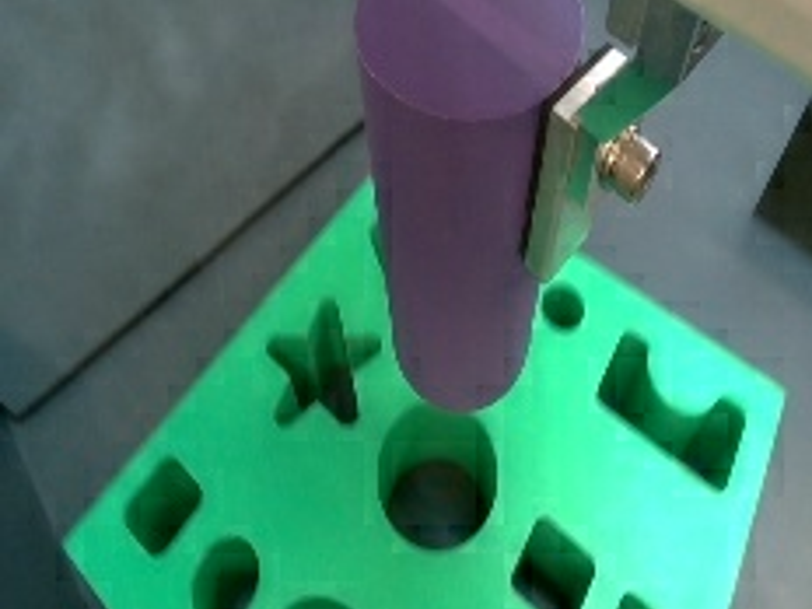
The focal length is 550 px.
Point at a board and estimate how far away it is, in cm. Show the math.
Position in the image: (579, 456)
Edges: (165, 421), (736, 576)
Span in the image = √((736 − 165)² + (576 − 421)²) = 592 px
True span ≈ 24.9 cm
Distance = focal length × true span ÷ span in the image = 550 × 24.9 ÷ 592 = 23.1 cm
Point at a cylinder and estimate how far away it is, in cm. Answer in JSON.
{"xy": [467, 159], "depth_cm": 11.3}
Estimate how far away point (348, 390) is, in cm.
30.3
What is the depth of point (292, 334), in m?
0.271
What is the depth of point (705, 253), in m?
0.363
